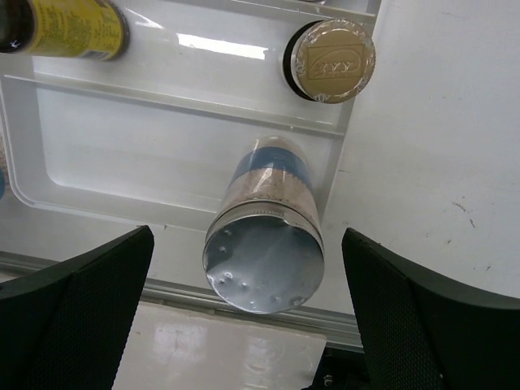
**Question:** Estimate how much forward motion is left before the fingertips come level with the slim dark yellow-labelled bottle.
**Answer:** Estimated 12.2 cm.

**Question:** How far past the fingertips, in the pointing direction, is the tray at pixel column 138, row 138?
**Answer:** Roughly 13.9 cm ahead of the tips.

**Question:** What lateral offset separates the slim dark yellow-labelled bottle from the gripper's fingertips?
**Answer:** Roughly 10.3 cm left for the slim dark yellow-labelled bottle.

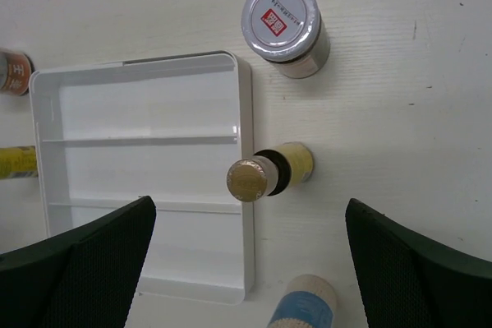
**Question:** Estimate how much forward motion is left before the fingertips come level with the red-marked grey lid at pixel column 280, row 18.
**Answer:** Estimated 16.3 cm.

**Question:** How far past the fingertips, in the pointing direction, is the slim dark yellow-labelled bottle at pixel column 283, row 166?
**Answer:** Roughly 7.1 cm ahead of the tips.

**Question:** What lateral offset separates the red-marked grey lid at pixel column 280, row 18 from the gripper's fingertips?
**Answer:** Roughly 1.9 cm right for the red-marked grey lid at pixel column 280, row 18.

